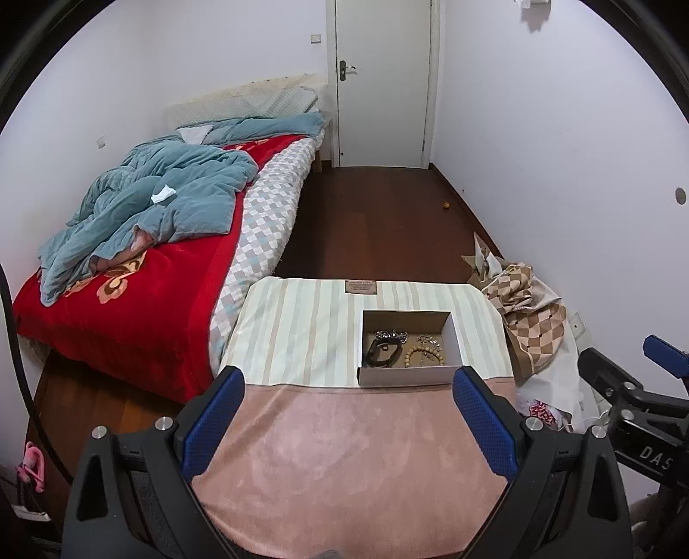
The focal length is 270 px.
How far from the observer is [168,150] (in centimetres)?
86.0

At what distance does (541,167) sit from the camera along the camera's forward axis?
82.6cm

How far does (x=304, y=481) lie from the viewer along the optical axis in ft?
1.107

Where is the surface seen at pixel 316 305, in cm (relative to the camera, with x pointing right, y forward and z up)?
(-6.7, 58.8, -3.0)

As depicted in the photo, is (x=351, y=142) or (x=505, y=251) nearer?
(x=505, y=251)

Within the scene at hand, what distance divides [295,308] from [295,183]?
751 millimetres

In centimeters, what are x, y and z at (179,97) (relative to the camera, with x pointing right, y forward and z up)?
(-153.4, 154.7, 178.4)

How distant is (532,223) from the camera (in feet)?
3.209

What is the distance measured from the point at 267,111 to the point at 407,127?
1234 millimetres

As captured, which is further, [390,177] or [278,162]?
[390,177]

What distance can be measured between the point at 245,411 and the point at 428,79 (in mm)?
2550

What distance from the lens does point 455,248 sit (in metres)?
1.460

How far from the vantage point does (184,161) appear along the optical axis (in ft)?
2.865

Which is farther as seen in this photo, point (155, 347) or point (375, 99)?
point (375, 99)

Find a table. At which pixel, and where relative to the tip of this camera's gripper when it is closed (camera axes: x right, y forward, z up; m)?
[301,451], offset (-0.075, 0.243, -0.228)

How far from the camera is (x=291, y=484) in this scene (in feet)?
1.091

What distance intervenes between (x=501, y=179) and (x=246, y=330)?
1436mm

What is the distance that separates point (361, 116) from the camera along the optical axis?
1.945m
